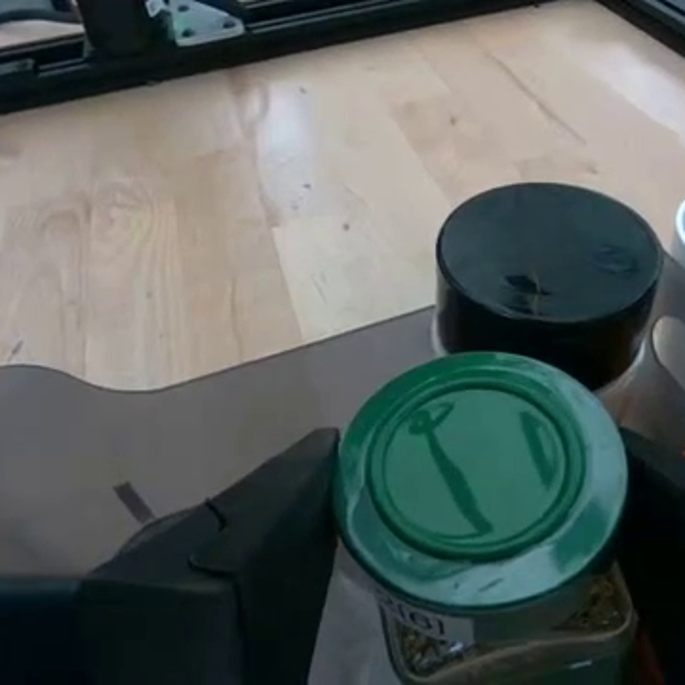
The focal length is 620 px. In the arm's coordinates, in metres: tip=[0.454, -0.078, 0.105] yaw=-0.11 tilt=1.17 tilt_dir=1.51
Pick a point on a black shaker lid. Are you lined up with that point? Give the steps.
Black shaker lid: pixel (545, 267)
Spot straight below the gripper: (467, 452)
Error right in the picture: about 0.018 m
Error up in the picture: about 0.030 m
Picture right, in the arm's axes = (cos(yaw), sin(yaw)) = (cos(-0.11), sin(-0.11)) = (0.994, -0.110)
Picture up, in the arm's axes = (-sin(yaw), cos(yaw)) = (0.110, 0.994)
Move = error right * picture right + error up * picture up = 0.018 * (0.994, -0.110) + 0.030 * (0.110, 0.994) = (0.021, 0.028) m
New position = tip + move = (0.454, -0.078) + (0.021, 0.028) = (0.475, -0.050) m
Length of the move = sqrt(0.021^2 + 0.028^2) = 0.035 m
Lined up (within 0.02 m)? 0.035 >= 0.02, so no
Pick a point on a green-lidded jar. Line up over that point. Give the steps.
Green-lidded jar: pixel (484, 474)
Spot straight below the gripper: (467, 452)
Error right in the picture: about 0.002 m
Error up in the picture: about -0.012 m
Picture right, in the arm's axes = (cos(yaw), sin(yaw)) = (cos(-0.11), sin(-0.11)) = (0.994, -0.110)
Picture up, in the arm's axes = (-sin(yaw), cos(yaw)) = (0.110, 0.994)
Move = error right * picture right + error up * picture up = 0.002 * (0.994, -0.110) + (-0.012) * (0.110, 0.994) = (0.001, -0.012) m
New position = tip + move = (0.454, -0.078) + (0.001, -0.012) = (0.455, -0.090) m
Length of the move = sqrt(0.001^2 + (-0.012)^2) = 0.012 m
Lined up already (within 0.02 m)? 0.012 < 0.02, so yes
